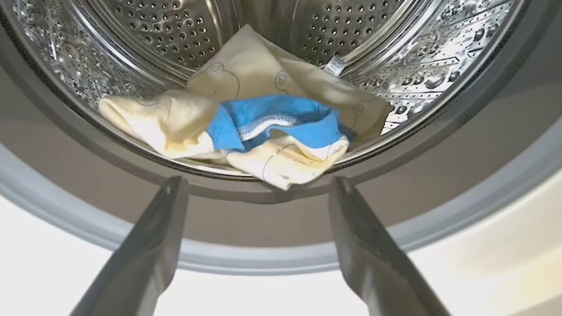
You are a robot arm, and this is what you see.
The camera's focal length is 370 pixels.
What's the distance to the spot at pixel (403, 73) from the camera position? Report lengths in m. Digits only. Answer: 0.444
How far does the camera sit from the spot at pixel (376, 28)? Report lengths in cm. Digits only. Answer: 48.3
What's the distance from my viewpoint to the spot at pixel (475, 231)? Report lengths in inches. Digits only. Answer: 8.8
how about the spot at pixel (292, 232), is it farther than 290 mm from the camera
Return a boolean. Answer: false
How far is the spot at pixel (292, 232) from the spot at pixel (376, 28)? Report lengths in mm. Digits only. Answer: 353
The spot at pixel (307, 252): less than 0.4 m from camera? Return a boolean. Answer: true
